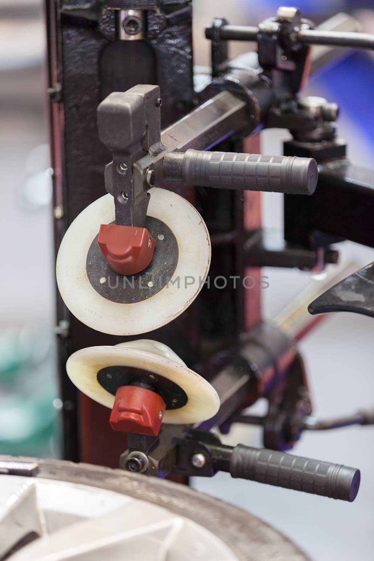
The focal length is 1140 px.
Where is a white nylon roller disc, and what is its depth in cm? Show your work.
Position in the image: (152, 364)
Edge pixels: (70, 356), (218, 398)
Size in pixels = √((218 - 70)² + (398 - 356)²) = 154 px
Actual size ≈ 12.5 cm
Distance = focal length · actual size / size in pixels = 1140 · 12.5 / 154 = 92.5 cm
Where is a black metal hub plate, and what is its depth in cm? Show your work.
Position in the image: (140, 280)
Edge pixels: (95, 289), (177, 247)
Size in pixels = √((177 - 95)² + (289 - 247)²) = 92 px
Actual size ≈ 7.4 cm
Distance = focal length · actual size / size in pixels = 1140 · 7.4 / 92 = 91.7 cm
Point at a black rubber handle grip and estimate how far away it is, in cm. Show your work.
Position in the image: (243, 171)
Edge pixels: (164, 165), (317, 176)
Size in pixels = √((317 - 164)² + (176 - 165)²) = 153 px
Actual size ≈ 11.6 cm
Distance = focal length · actual size / size in pixels = 1140 · 11.6 / 153 = 86.4 cm
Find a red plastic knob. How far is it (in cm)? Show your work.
Position in the image: (137, 411)
Edge pixels: (113, 406), (163, 416)
Size in pixels = √((163 - 113)² + (416 - 406)²) = 51 px
Actual size ≈ 4.1 cm
Distance = focal length · actual size / size in pixels = 1140 · 4.1 / 51 = 91.6 cm
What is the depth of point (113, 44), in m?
1.092
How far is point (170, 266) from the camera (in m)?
0.905
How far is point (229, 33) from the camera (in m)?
1.150
